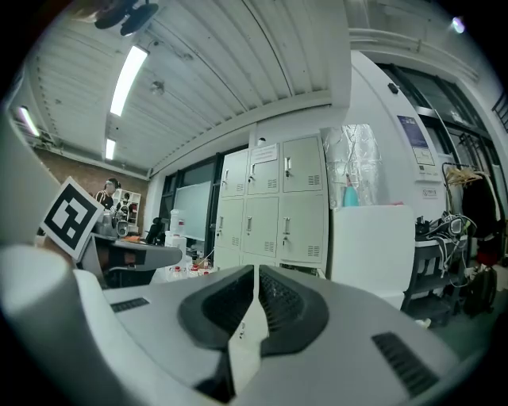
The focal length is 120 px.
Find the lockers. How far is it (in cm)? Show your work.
Location: (274, 215)
Opposite edges: (258, 254), (262, 197)
Size in the image = √((262 - 258)² + (254 - 197)²) = 57 px
Real size ≈ 39.3 cm
Distance from the camera = focal length · real size / size in the image = 120 · 39.3 / 57 = 82.7 cm
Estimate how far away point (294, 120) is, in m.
1.298
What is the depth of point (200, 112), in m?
1.490
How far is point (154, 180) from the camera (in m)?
3.006
